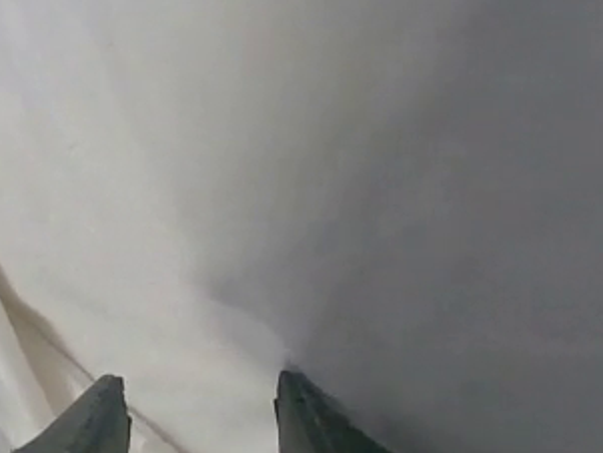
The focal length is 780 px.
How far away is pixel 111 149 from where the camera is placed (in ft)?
0.515

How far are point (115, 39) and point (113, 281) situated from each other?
0.071m

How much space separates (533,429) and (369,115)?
4.5cm

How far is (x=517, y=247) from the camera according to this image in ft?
0.295

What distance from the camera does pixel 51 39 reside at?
155 mm

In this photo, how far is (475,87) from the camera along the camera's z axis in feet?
0.280

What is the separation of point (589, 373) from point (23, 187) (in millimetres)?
163

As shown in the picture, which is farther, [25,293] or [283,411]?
[25,293]

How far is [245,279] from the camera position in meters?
0.139

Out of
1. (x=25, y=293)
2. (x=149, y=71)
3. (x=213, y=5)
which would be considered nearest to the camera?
(x=213, y=5)

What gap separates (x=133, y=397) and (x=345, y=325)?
118mm

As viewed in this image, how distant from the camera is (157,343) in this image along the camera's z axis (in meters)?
0.185

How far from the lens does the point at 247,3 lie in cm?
10.6

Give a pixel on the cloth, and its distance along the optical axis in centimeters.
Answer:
(471, 107), 8.7 centimeters

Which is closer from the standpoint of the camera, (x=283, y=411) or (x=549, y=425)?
(x=549, y=425)

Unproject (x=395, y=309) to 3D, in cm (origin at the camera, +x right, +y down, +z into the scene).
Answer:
(1.3, 1.2, 11.1)

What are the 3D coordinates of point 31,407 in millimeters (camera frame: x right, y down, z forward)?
(-92, 62, 255)

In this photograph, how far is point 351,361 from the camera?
0.125 meters
